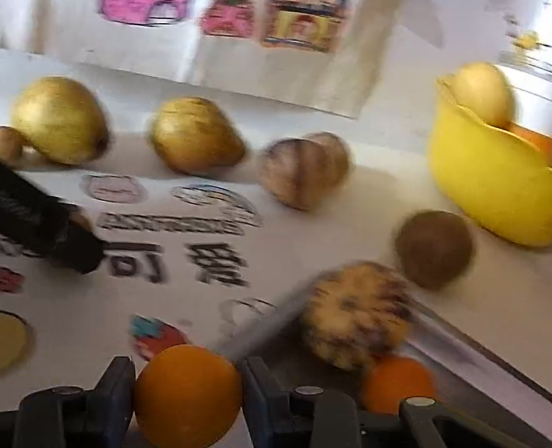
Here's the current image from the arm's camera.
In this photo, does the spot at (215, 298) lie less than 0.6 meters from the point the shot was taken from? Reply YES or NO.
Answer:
YES
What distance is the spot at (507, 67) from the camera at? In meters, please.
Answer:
The spot at (507, 67) sits about 0.41 meters away.
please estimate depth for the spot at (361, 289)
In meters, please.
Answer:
0.22 meters, roughly.
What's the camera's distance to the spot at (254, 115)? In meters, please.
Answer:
Depth: 0.46 meters.
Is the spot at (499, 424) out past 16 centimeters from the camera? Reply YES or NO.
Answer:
YES
